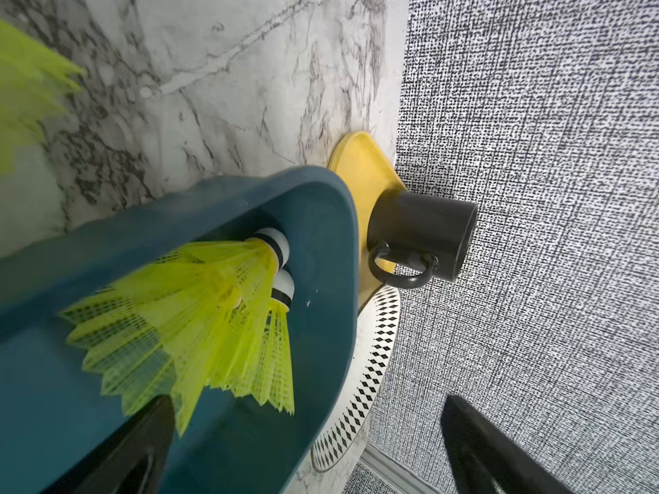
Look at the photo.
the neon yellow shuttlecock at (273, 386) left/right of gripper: left
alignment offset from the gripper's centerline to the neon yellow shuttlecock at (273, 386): left: 1.6 cm, down: 4.3 cm
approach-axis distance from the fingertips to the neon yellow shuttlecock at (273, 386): 4.3 cm
